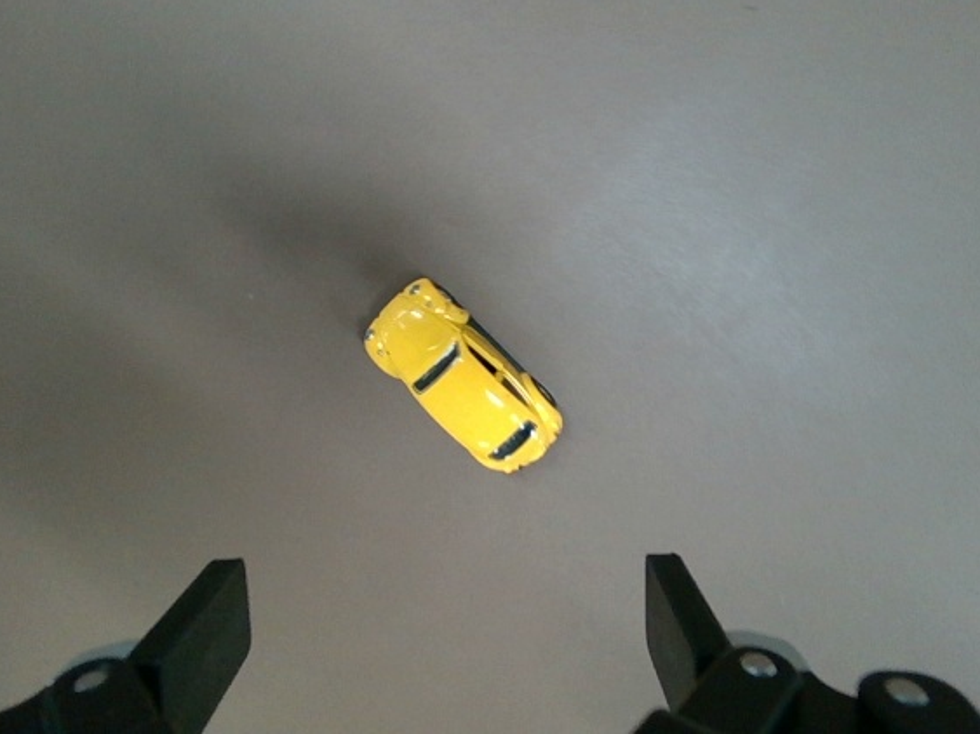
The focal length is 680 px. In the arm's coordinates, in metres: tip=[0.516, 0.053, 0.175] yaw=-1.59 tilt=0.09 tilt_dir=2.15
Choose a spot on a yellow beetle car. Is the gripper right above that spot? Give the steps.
Yellow beetle car: pixel (425, 341)
Going straight down, the gripper lands at: (488, 404)
Offset right in the picture ≈ -0.028 m
Offset up in the picture ≈ 0.027 m
Picture right, in the arm's axes = (cos(yaw), sin(yaw)) = (cos(-1.59), sin(-1.59)) = (-0.019, -1.000)
Picture up, in the arm's axes = (-sin(yaw), cos(yaw)) = (1.000, -0.019)
Move = offset right × picture right + offset up × picture up = -0.028 × (-0.019, -1.000) + 0.027 × (1.000, -0.019) = (0.028, 0.027) m
New position = tip + move = (0.516, 0.053) + (0.028, 0.027) = (0.544, 0.080) m
Length of the move = √(0.028² + 0.027²) = 0.039 m
Lined up (within 0.02 m)? 0.039 ≥ 0.02, so no
